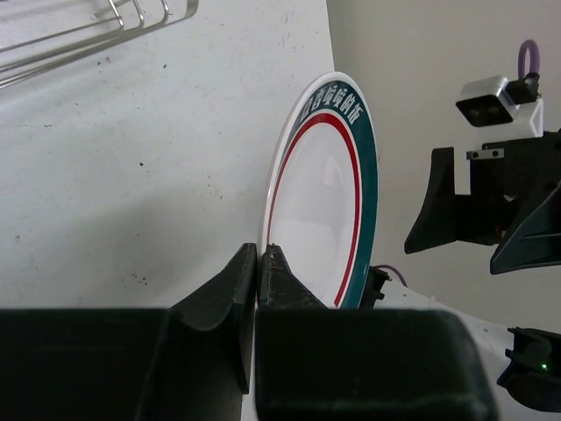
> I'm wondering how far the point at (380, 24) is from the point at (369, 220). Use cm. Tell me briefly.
Roughly 62.5 cm.
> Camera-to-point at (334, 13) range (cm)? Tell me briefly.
Around 76.2 cm.
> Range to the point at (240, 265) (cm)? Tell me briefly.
About 11.4 cm.
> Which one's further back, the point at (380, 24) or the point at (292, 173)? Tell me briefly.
Looks like the point at (380, 24).
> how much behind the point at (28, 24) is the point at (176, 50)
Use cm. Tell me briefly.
Around 12.1 cm deeper.
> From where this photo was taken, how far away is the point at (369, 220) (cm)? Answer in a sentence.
The point at (369, 220) sits about 26.7 cm away.
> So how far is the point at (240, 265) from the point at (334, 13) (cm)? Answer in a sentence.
That's roughly 81.0 cm.
